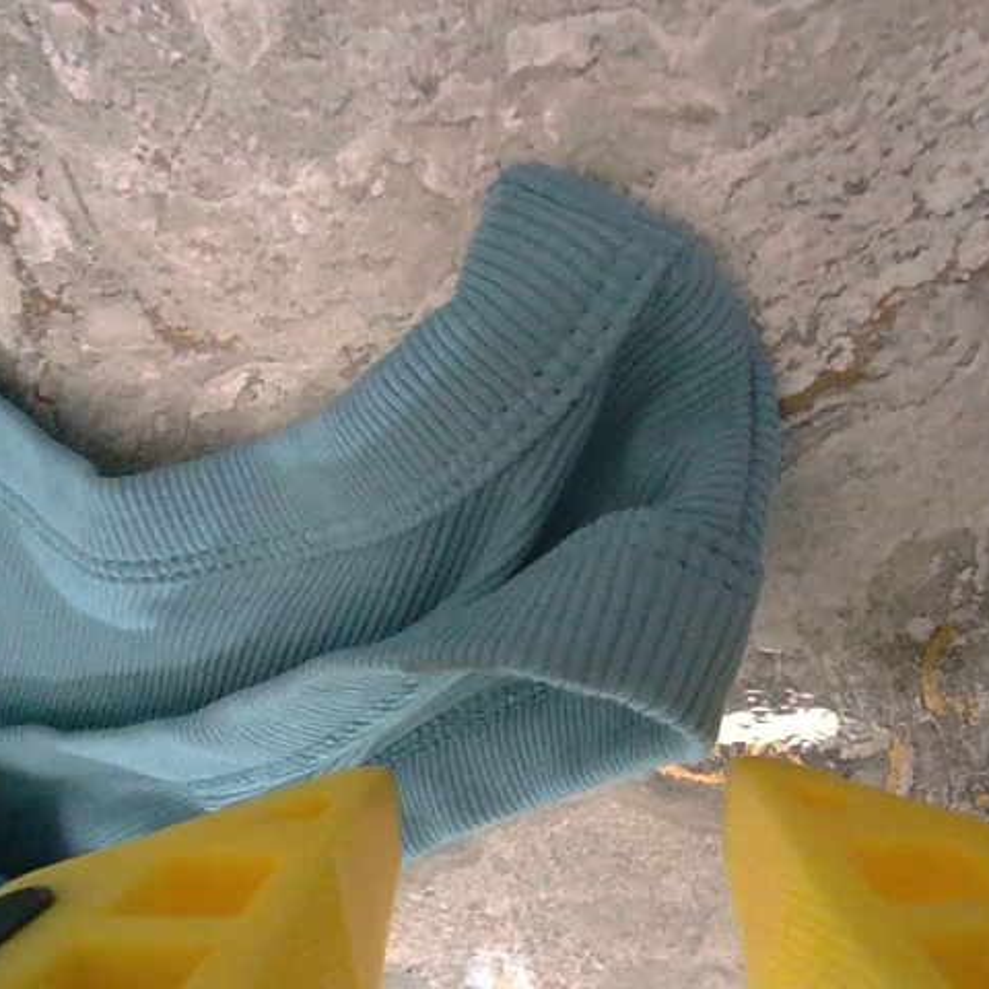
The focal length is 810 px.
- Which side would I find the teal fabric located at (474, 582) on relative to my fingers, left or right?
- The answer is left.
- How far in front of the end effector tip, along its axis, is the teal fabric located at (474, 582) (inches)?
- Looks like 1.1in.
